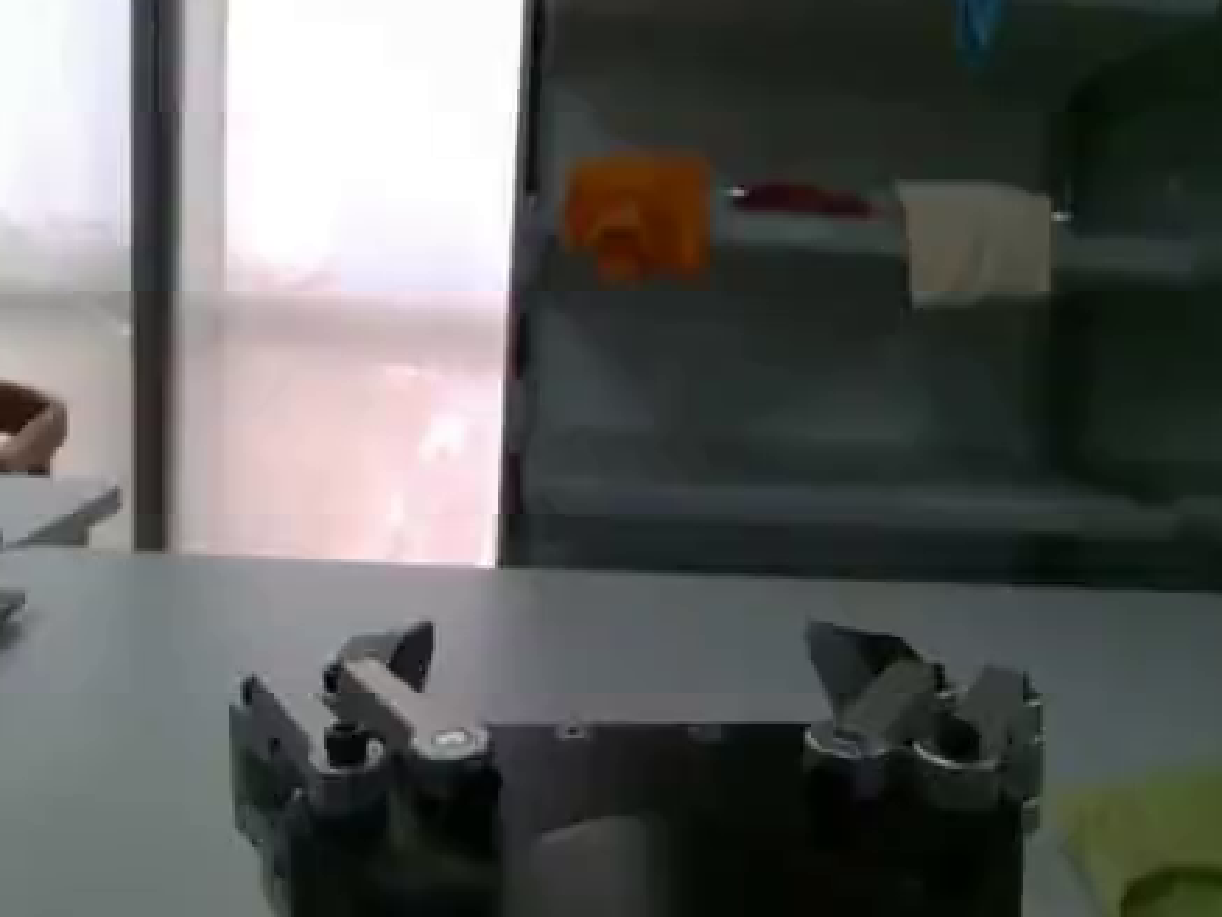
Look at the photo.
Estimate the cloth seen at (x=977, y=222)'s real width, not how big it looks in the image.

Just about 193 millimeters.

